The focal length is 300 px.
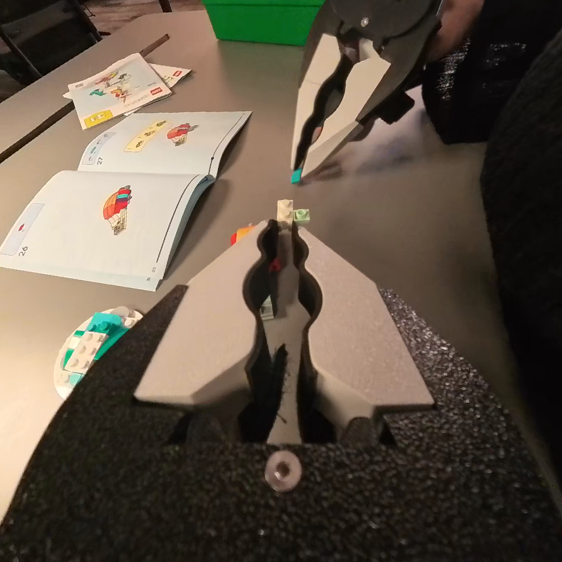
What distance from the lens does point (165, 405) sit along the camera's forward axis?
0.215ft

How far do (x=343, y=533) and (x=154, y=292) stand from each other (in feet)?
0.692

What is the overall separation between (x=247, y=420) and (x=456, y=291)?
14.8cm

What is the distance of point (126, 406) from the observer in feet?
0.212

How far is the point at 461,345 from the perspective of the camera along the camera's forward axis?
6.92 inches

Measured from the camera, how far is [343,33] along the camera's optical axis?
0.685 feet

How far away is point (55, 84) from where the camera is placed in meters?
0.491

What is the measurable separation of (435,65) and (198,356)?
0.335 meters

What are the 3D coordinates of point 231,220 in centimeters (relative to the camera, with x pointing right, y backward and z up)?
(-4.2, -25.7, 5.3)

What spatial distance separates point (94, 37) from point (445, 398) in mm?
2512

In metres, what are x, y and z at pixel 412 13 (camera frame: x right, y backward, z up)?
(0.082, -0.178, 0.168)

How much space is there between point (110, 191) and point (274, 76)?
26.9 cm

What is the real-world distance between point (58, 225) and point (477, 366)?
0.336m

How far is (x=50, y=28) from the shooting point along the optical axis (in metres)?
1.549

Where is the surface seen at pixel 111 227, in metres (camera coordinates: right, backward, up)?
(-0.146, -0.258, 0.047)

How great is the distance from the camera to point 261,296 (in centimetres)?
11.0

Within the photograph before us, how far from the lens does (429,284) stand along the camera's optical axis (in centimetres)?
19.8

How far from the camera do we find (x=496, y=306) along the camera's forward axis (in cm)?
18.4
